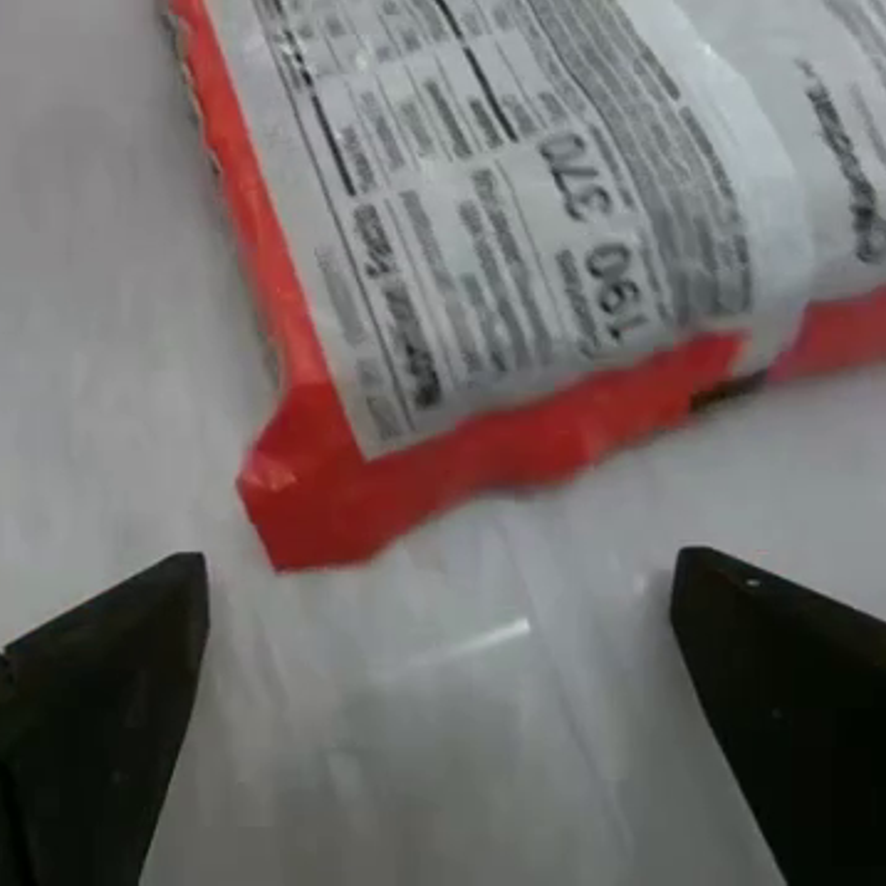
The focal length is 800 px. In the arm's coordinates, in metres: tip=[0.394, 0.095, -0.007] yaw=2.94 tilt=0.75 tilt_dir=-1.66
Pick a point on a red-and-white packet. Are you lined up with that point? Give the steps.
Red-and-white packet: at (607, 206)
Spot straight below the gripper: (437, 581)
Offset right in the image ≈ 0.021 m
Offset up in the image ≈ 0.036 m
Image right, in the arm's axes = (cos(yaw), sin(yaw)) = (cos(2.94), sin(2.94)) = (-0.980, 0.200)
Image up, in the arm's axes = (-sin(yaw), cos(yaw)) = (-0.200, -0.980)
Move = offset right × image right + offset up × image up = 0.021 × (-0.980, 0.200) + 0.036 × (-0.200, -0.980) = (-0.028, -0.031) m
Target = tip + move = (0.394, 0.095) + (-0.028, -0.031) = (0.366, 0.064) m
Length of the move = √((-0.028)² + (-0.031)²) = 0.042 m
Lined up (within 0.02 m)? 0.042 ≥ 0.02, so no
